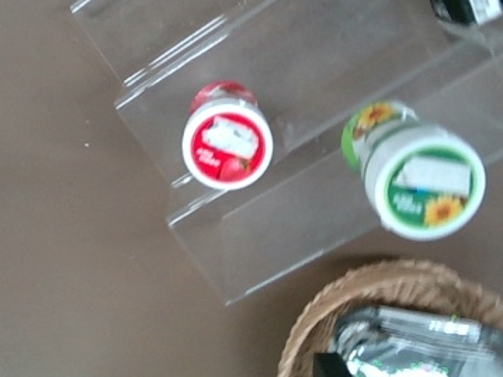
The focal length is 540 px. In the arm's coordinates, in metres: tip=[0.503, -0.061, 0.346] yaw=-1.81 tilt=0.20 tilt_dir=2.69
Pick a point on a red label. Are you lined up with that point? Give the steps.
Red label: at (229, 142)
Going straight down, the gripper lands at: (188, 160)
Error right in the image ≈ 0.025 m
Error up in the image ≈ 0.011 m
Image right, in the arm's axes = (cos(yaw), sin(yaw)) = (cos(-1.81), sin(-1.81)) = (-0.237, -0.972)
Image up, in the arm's axes = (-sin(yaw), cos(yaw)) = (0.972, -0.237)
Move = error right × image right + error up × image up = 0.025 × (-0.237, -0.972) + 0.011 × (0.972, -0.237) = (0.005, -0.027) m
New position = tip + move = (0.503, -0.061) + (0.005, -0.027) = (0.508, -0.088) m
Distance to move = √(0.005² + (-0.027)²) = 0.027 m
Lined up (within 0.02 m)? 0.027 ≥ 0.02, so no
